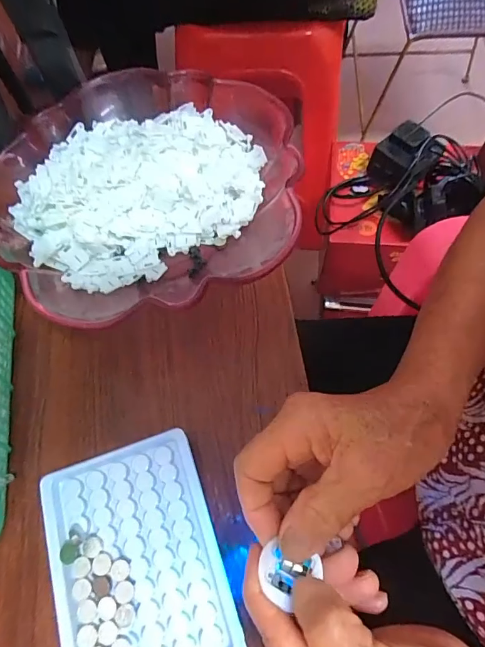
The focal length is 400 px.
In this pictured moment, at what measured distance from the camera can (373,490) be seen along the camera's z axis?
0.181 metres

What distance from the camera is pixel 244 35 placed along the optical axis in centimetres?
62.8

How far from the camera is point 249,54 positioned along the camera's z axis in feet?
2.144

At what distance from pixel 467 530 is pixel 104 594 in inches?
9.71

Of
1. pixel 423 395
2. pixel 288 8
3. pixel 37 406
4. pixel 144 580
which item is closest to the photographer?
pixel 423 395

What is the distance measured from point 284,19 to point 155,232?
19.33 inches

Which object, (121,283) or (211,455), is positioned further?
(121,283)

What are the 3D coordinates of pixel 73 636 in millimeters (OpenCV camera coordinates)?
(-95, 175, 219)

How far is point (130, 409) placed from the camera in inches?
11.67

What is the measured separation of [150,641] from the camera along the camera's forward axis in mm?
221

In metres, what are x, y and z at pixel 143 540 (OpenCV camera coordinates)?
(-0.061, 0.133, 0.242)

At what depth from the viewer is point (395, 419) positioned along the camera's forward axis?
19.4 cm

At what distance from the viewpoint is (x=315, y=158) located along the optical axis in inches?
33.23

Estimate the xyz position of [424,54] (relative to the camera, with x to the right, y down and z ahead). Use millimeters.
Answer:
(512, -756, 1170)

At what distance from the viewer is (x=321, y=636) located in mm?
165

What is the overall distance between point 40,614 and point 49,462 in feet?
0.306

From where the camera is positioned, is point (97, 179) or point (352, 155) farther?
point (352, 155)

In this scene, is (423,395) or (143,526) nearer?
(423,395)

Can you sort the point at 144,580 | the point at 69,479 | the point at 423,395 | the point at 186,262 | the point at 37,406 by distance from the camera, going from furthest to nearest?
the point at 186,262, the point at 37,406, the point at 69,479, the point at 144,580, the point at 423,395

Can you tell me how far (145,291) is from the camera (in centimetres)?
33.3

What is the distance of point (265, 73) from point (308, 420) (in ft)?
2.211

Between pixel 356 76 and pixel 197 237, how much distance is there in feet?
3.783

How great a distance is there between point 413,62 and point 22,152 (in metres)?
1.235
